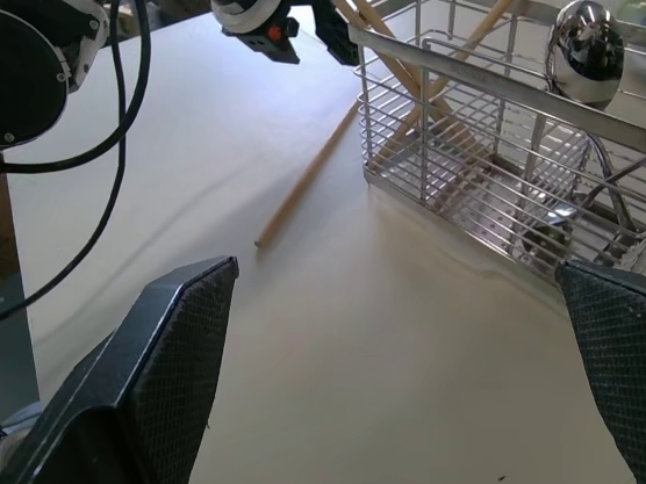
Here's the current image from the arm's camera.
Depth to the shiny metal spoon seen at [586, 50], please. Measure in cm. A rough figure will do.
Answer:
20cm.
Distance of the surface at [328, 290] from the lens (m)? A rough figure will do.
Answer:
0.32m.
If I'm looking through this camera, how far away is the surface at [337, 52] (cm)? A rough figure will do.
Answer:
38cm.
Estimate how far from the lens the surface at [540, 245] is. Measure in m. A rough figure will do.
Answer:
0.30m.
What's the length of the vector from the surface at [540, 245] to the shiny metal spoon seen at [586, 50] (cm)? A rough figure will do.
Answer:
13cm.
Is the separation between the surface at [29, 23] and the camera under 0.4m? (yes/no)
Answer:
Yes.
